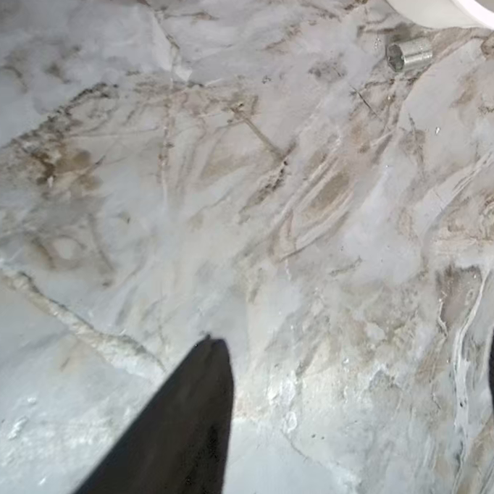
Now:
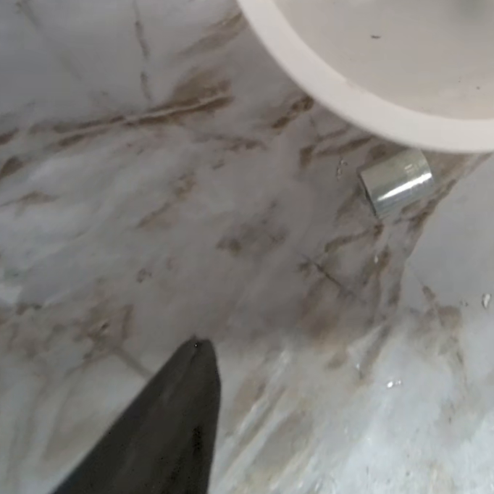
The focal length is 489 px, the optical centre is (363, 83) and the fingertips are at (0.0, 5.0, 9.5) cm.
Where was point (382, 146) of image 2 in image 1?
[399, 35]
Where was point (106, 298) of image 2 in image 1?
[243, 88]
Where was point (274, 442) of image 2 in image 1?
[328, 187]
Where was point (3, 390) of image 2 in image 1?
[177, 132]
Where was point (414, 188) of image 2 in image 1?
[421, 60]
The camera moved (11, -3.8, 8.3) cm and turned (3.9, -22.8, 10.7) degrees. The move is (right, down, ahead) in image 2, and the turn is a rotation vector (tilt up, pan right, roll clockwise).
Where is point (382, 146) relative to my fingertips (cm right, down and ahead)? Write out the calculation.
In image 1: (399, 35)
Lens distortion: small
Without the rotation = (399, 35) rotated by (-3.9, 22.8, -10.7) degrees = (602, 39)
Shift in x = 602 - 382 = 220 px
Pixels from centre = 602 - 363 = 239 px
Depth = (focal length · move right - pixels from centre · move ahead) / shift = (489 · 11 - 239 · 8.3) / 220 = (5379 - 1983.7) / 220 = 3395.3 / 220 = 15.4 cm
Right of the camera = (x - centre x) · depth / focal length = (382 - 363) · 15.4 / 489 = 0.6 cm
Down from the camera = (y - centre y) · depth / focal length = (146 - 83) · 15.4 / 489 = 2.0 cm
From the fingertips = (right, down, depth) - fingertips = (0.6, 2.0, 15.4) - (0.0, 5.0, 9.5) = (0.6, -3.0, 5.9) cm
Between the fingers? no
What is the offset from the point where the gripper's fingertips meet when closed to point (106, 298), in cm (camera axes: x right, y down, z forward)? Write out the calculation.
In image 1: (243, 88)
Lens distortion: small
Without the rotation = (243, 88) rotated by (-3.9, 22.8, -10.7) degrees = (446, 125)
Shift in x = 446 - 106 = 340 px
Pixels from centre = 446 - 363 = 83 px
Depth = (focal length · move right - pixels from centre · move ahead) / shift = (489 · 11 - 83 · 8.3) / 340 = (5379 - 688.9) / 340 = 4690.1 / 340 = 13.8 cm
Right of the camera ≈ -7.3 cm
Down from the camera ≈ 5.7 cm
From the fingertips = (right, down, depth) - fingertips = (-7.3, 5.7, 13.8) - (0.0, 5.0, 9.5) = (-7.3, 0.7, 4.3) cm
Between the fingers? no
